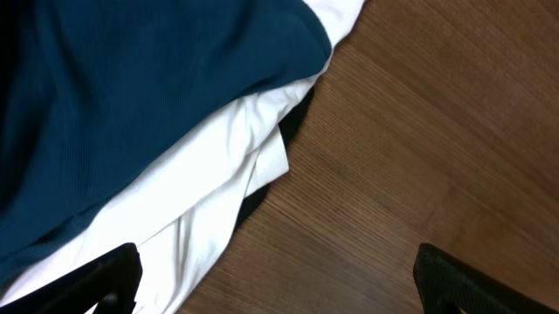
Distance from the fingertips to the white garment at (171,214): 9.6 centimetres.
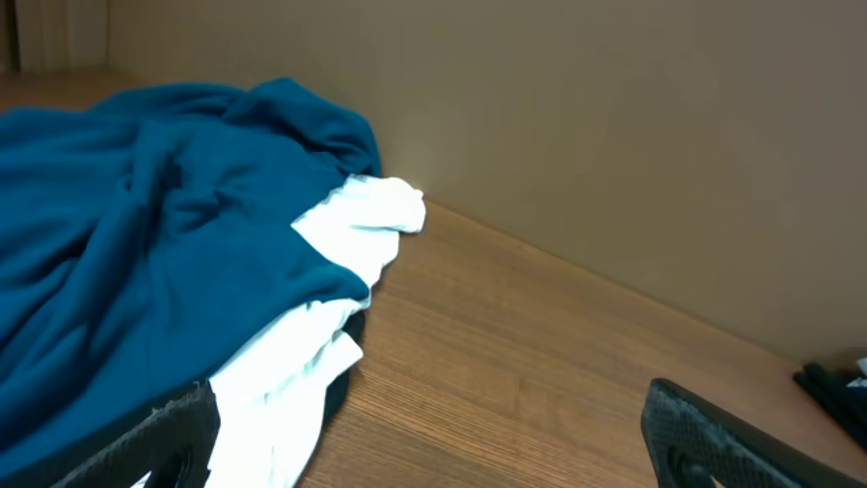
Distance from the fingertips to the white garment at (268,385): 19.1 centimetres.
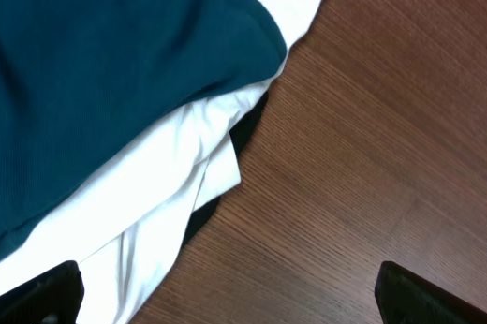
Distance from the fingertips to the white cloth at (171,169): 8.6 centimetres.
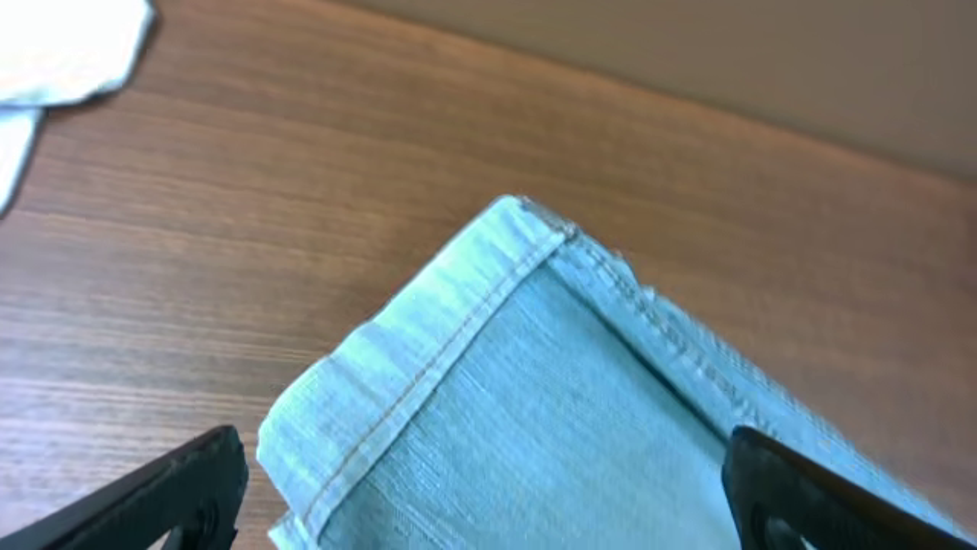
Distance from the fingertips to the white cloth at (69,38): 28.6 centimetres.
